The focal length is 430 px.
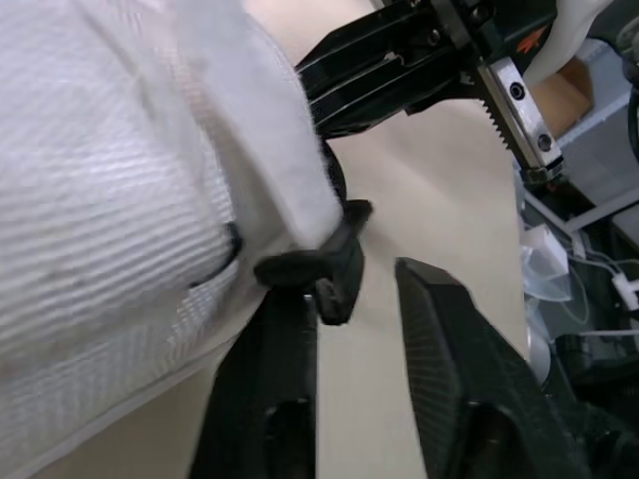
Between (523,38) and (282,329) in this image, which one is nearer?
(282,329)

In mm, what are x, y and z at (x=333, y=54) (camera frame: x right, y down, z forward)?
(4, -57, 131)

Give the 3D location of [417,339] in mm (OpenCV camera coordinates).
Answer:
(18, 18, 77)

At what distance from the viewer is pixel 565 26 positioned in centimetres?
14.9

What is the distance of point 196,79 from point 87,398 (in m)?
0.051

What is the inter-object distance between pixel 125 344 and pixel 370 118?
107 millimetres

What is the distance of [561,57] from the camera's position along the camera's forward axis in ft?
0.513

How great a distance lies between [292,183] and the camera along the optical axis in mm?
75

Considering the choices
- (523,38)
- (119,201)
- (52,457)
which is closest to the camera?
(119,201)

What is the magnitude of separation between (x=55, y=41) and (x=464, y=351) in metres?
0.073

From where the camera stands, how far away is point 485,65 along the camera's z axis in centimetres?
13.9

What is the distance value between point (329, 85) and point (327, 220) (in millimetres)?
66

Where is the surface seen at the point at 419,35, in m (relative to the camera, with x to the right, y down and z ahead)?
(0.034, -0.070, 0.145)

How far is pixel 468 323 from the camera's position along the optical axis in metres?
0.070

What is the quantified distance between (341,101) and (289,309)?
80 millimetres

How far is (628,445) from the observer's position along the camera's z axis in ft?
0.878

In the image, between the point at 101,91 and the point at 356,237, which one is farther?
the point at 356,237

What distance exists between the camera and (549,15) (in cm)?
14.2

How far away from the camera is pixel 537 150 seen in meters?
0.143

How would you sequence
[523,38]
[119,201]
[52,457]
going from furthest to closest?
[523,38] > [52,457] > [119,201]

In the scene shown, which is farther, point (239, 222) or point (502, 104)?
point (502, 104)

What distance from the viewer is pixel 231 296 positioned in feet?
0.261

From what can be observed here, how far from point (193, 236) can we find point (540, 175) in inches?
5.07
